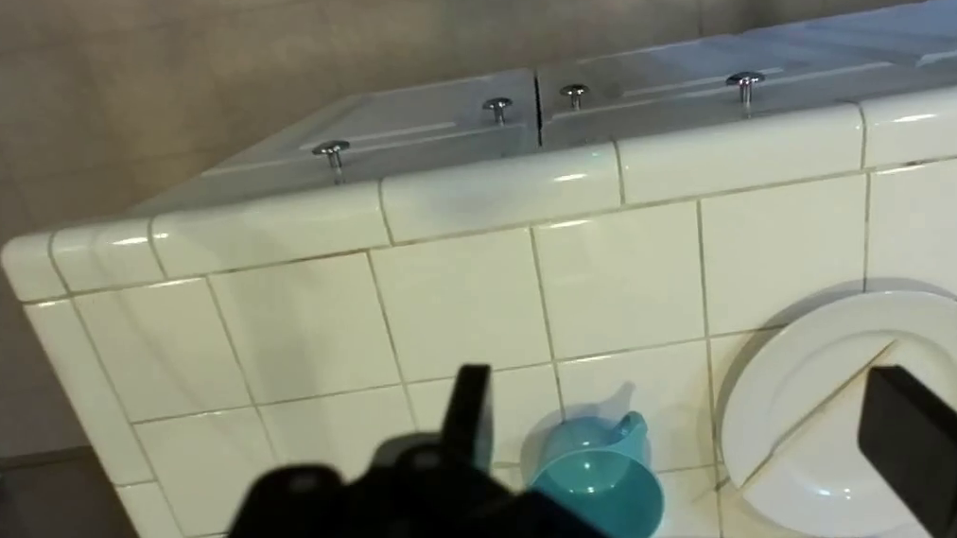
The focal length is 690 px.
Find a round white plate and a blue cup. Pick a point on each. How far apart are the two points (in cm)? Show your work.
Round white plate: pixel (817, 489), depth ≈ 53.9 cm
Blue cup: pixel (595, 475), depth ≈ 53.7 cm
Offset across the image ≈ 17.3 cm
Depth offset = 53.9 − 53.7 = 0.2 cm
Total distance = √(offset across the image² + depth offset²) = √(17.3² + 0.2²) = 17.3 cm
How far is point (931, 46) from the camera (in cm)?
66.0
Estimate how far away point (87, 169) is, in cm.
139.9
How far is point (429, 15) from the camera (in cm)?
129.7
